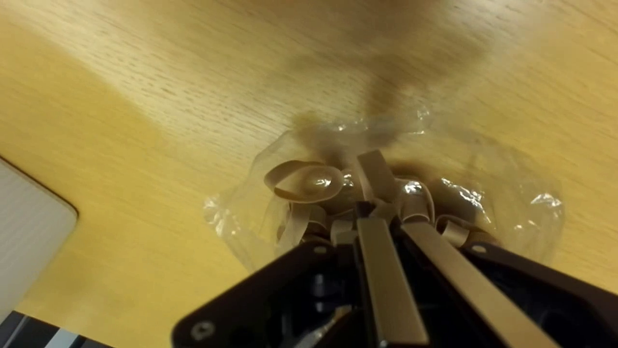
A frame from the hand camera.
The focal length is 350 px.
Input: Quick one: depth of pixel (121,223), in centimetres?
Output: 33.0
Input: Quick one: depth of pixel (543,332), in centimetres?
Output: 7.4
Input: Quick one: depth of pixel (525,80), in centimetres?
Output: 18.5
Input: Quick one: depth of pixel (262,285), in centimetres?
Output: 9.9
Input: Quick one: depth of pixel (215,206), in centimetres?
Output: 29.1
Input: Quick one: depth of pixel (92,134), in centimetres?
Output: 27.0
